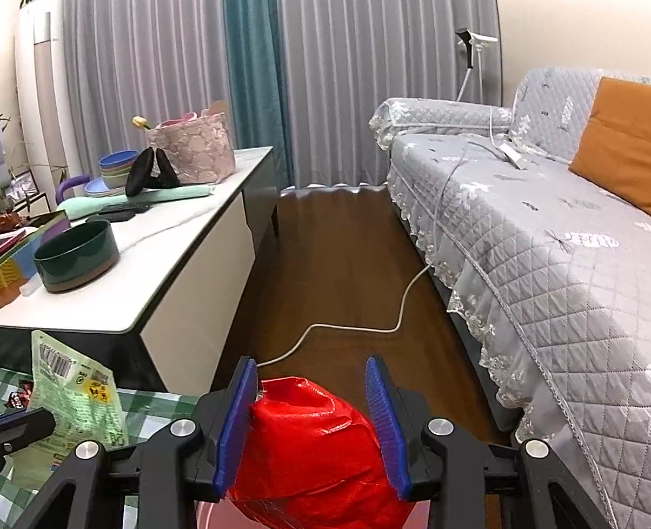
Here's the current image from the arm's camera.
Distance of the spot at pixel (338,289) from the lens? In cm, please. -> Approximately 109.1 centimeters.
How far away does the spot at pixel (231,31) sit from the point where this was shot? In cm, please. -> Approximately 159.1 centimeters.
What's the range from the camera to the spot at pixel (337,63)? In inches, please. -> Approximately 69.2 inches.
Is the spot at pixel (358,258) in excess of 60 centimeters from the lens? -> Yes.
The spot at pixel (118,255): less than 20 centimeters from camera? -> No.
